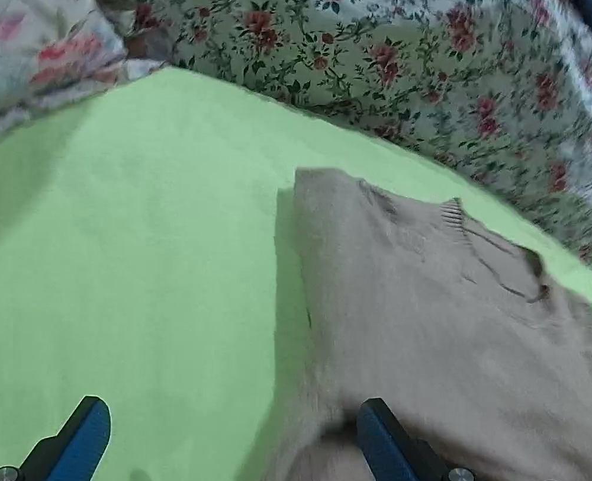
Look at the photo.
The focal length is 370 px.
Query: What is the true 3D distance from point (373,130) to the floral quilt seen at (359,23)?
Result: 13.8cm.
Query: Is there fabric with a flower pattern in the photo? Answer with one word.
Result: Yes
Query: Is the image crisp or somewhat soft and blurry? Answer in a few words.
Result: Somewhat soft and blurry
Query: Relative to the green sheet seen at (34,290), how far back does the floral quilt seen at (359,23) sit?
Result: 17.9cm.
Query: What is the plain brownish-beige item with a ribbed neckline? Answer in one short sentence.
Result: It is a sweater or similar long-sleeved top.
